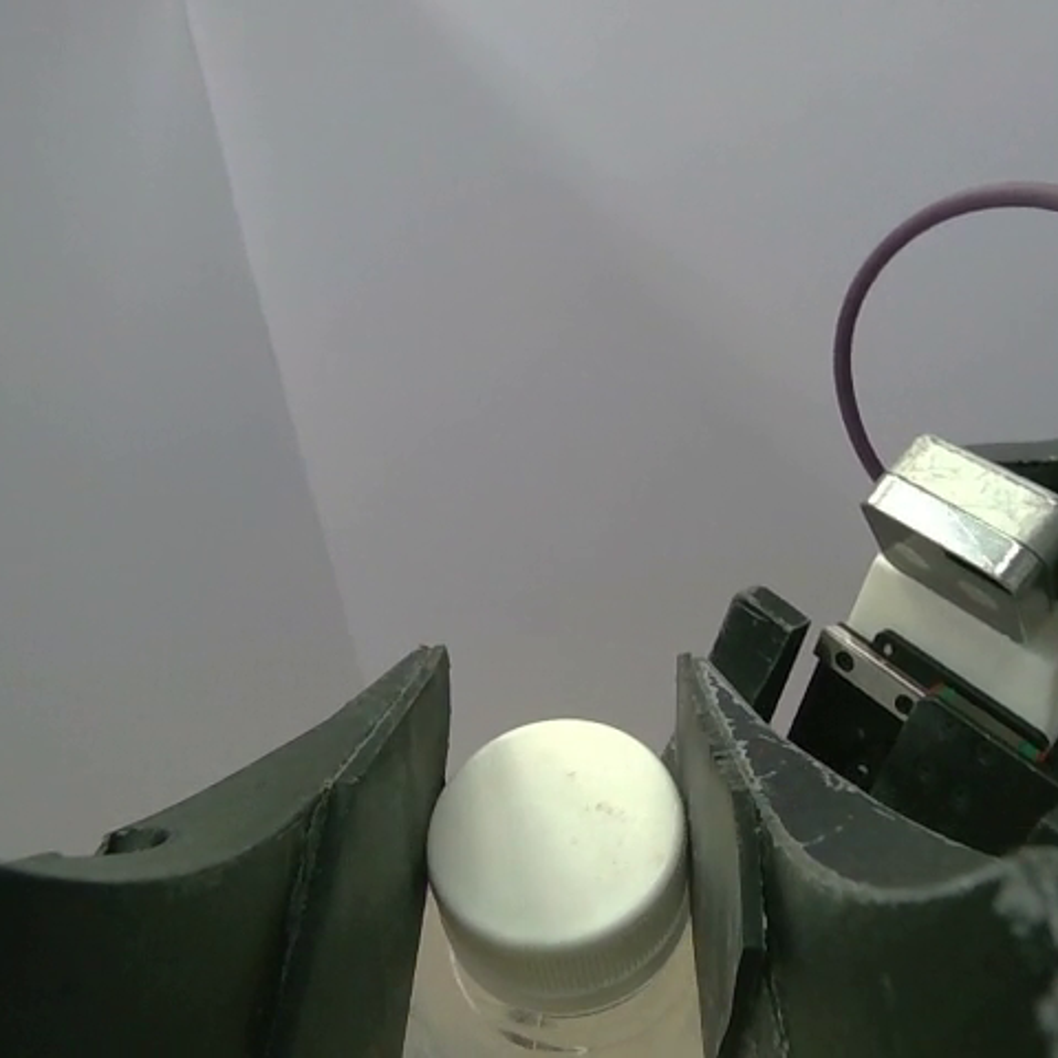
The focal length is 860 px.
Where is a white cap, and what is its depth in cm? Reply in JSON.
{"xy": [558, 880], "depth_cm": 12.0}
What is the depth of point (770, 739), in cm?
10.5
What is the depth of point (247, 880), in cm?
6.6
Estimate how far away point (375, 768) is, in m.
0.101
